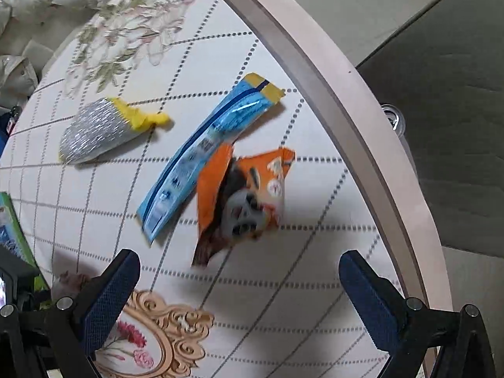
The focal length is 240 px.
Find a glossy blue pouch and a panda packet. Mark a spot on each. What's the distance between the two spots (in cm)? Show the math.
Glossy blue pouch: at (254, 95), depth ~ 18.4 cm
Panda packet: at (239, 193), depth ~ 19.8 cm
Offset across the image ~ 8.0 cm
Depth offset = 19.8 - 18.4 = 1.4 cm
Distance = sqrt(offset across the image**2 + depth offset**2) = sqrt(8.0**2 + 1.4**2) = 8.1 cm
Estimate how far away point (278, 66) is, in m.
0.18
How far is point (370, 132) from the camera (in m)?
0.17
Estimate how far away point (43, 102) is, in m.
0.24
